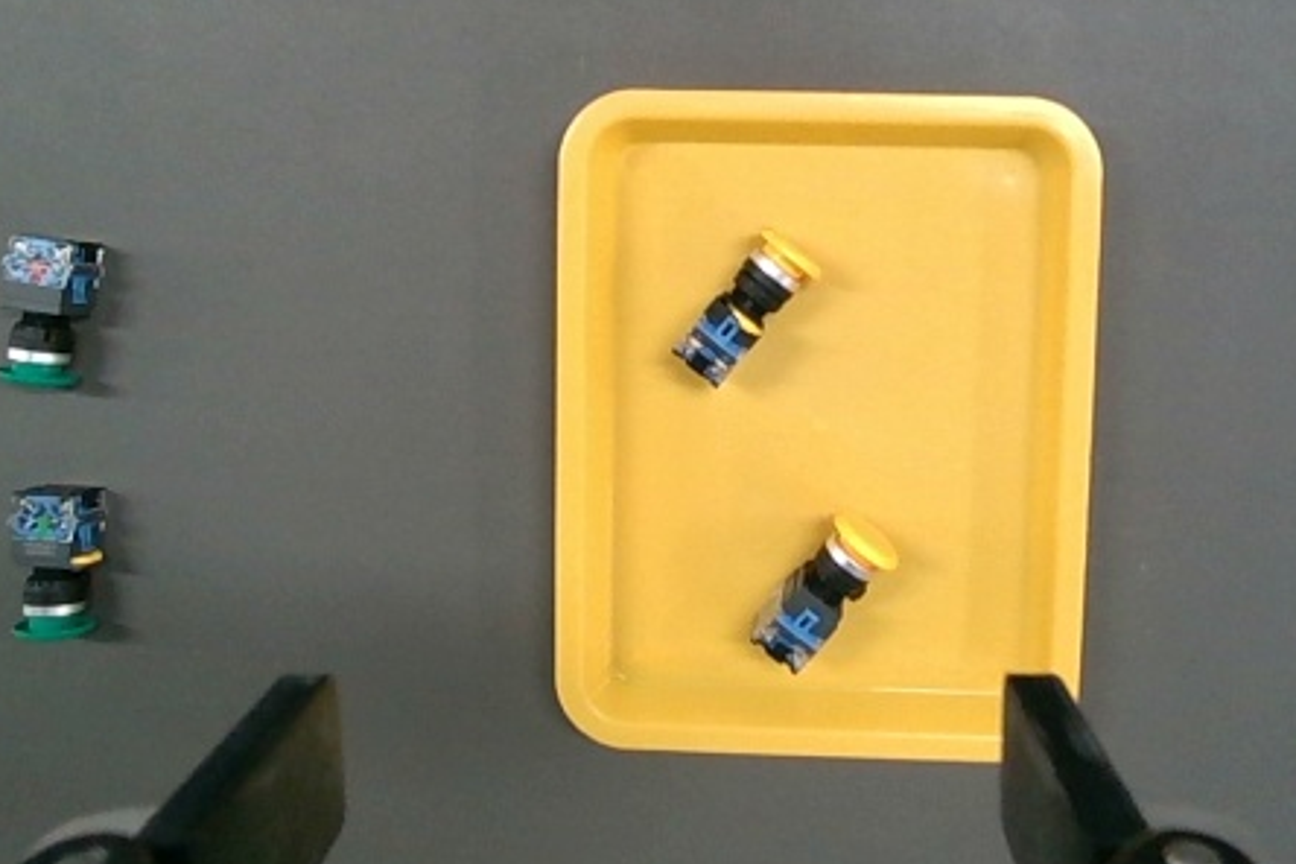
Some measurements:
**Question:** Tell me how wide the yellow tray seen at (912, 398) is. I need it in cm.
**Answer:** 26.8 cm

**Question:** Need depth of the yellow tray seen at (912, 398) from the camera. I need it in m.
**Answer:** 0.589 m

